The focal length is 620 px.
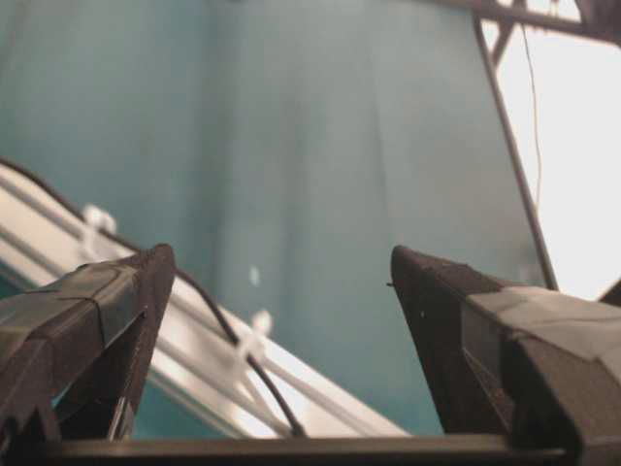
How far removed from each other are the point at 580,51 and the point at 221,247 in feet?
1.784

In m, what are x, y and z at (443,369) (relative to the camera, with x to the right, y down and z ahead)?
(0.031, 0.030, 0.133)

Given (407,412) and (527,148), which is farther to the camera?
(527,148)

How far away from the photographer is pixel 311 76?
602 mm

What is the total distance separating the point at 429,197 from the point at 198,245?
0.696ft

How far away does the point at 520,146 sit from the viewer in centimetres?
61.7

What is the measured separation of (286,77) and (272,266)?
0.215 meters

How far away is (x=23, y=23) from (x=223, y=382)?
0.383 meters

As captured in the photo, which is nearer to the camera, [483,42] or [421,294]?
[421,294]

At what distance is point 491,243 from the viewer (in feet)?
1.747

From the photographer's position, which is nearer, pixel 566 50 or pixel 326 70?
pixel 326 70

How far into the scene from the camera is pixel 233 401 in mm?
372

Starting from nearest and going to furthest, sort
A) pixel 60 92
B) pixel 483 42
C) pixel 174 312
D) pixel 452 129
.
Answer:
pixel 174 312
pixel 60 92
pixel 452 129
pixel 483 42

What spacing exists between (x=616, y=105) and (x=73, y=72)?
0.583 metres

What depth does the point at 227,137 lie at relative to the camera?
1.741ft

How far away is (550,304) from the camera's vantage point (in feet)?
0.339

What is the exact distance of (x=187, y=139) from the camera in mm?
518

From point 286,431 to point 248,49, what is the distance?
378 mm

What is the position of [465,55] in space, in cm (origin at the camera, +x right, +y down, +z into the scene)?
(18.5, -19.1, 68.4)

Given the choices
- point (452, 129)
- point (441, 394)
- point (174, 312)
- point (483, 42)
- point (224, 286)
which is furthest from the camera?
point (483, 42)

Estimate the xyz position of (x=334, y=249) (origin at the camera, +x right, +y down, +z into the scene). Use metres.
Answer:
(0.028, 0.016, 0.489)

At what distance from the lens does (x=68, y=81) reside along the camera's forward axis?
52.3cm

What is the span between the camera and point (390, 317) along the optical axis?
0.464 meters
